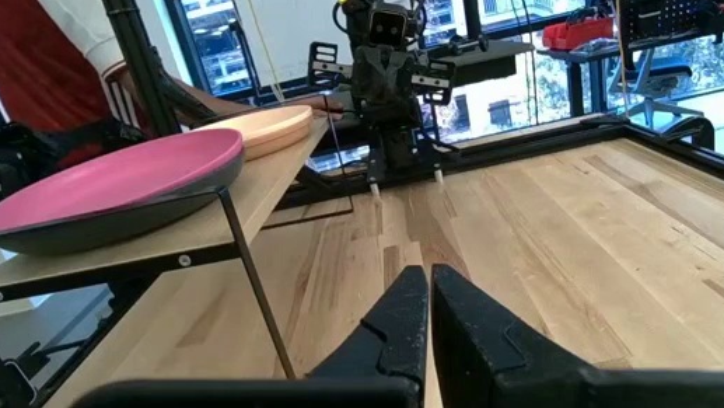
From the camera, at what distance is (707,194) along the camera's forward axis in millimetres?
491

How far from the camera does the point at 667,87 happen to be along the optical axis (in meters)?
3.038

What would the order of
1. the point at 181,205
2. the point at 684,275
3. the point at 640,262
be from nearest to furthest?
the point at 181,205 → the point at 684,275 → the point at 640,262

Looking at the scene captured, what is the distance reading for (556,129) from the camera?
79.9 centimetres

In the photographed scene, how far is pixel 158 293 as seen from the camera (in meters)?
0.580

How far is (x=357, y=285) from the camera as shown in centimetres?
48.9

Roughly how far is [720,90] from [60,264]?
4416 millimetres

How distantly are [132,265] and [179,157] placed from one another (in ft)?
0.576

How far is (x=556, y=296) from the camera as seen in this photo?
39.0 centimetres

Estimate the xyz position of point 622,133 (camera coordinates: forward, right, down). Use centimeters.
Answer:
(73.1, 43.2, -11.6)

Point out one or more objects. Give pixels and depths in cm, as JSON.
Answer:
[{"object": "shelf", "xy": [137, 255], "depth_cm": 28.7}]

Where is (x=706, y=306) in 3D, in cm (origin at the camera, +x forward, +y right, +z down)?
(33.3, 26.4, 7.8)

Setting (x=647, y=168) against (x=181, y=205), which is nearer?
(x=181, y=205)

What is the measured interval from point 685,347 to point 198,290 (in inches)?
19.56

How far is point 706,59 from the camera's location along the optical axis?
334.6cm

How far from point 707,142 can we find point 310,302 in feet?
1.938

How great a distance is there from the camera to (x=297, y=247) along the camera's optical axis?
61.7 centimetres

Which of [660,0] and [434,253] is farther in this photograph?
[660,0]
